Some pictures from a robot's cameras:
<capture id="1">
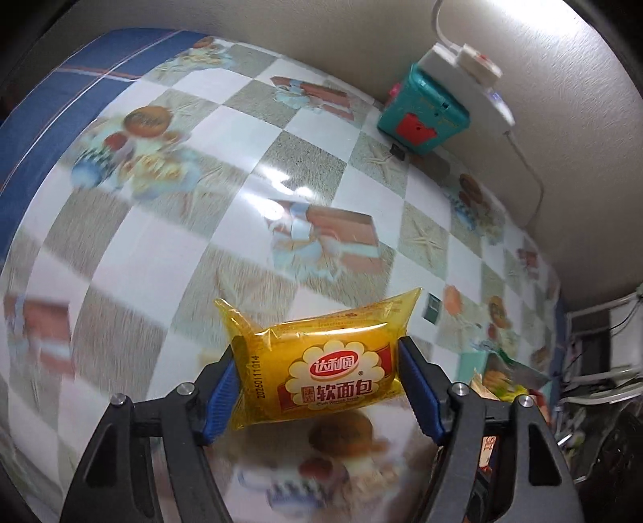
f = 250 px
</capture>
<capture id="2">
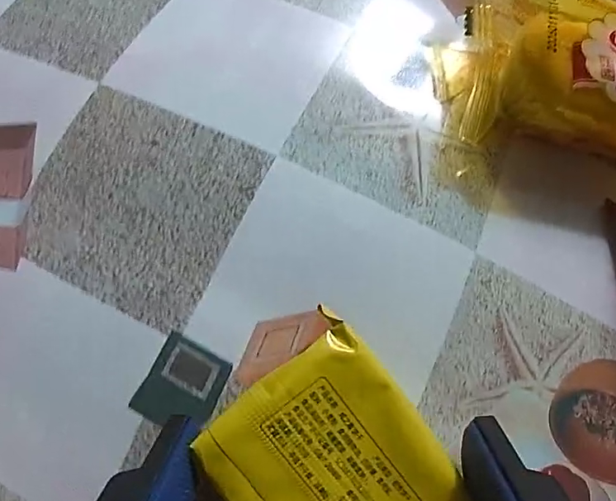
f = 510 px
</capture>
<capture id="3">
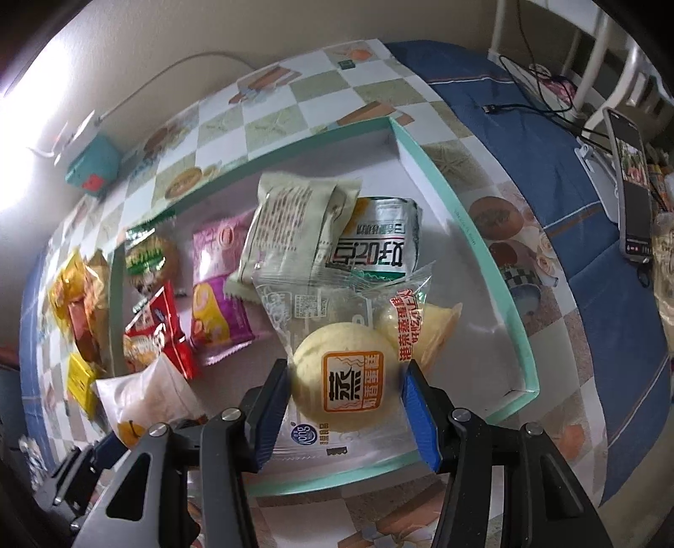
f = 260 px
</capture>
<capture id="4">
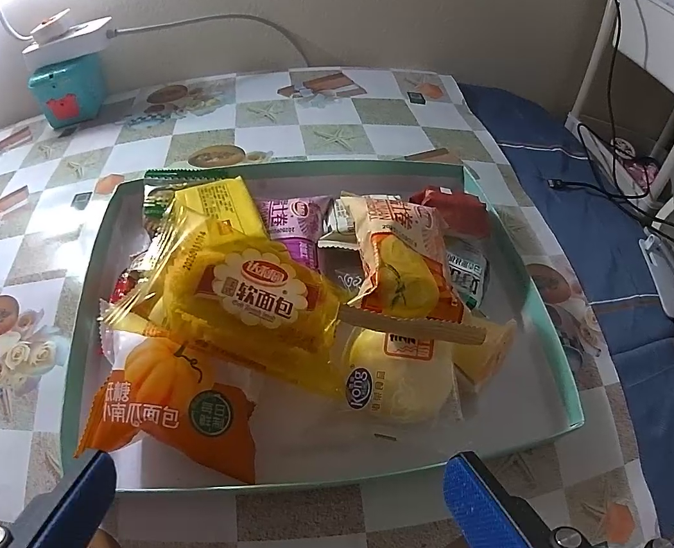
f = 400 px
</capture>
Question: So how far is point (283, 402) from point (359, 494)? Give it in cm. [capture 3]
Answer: 10.4 cm

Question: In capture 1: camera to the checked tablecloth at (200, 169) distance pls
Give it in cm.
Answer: 15.5 cm

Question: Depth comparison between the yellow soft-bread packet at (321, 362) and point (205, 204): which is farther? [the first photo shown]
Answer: point (205, 204)

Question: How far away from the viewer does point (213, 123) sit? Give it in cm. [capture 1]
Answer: 16.8 cm

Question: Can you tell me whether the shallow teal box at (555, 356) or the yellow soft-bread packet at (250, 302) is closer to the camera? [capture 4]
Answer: the yellow soft-bread packet

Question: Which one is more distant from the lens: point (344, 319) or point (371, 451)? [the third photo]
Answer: point (371, 451)

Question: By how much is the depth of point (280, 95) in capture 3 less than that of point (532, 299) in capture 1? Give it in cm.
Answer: 6.9 cm

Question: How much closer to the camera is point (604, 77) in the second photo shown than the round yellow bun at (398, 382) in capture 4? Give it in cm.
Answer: 5.2 cm

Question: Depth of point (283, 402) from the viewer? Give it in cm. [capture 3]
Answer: 9.9 cm

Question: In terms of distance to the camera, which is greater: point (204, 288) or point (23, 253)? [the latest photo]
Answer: point (23, 253)

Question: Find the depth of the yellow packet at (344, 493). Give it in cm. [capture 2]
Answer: 10.5 cm

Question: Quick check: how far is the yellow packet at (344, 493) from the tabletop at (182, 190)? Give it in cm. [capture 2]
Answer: 9.4 cm

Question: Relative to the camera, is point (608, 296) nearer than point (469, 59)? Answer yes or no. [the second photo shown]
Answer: yes

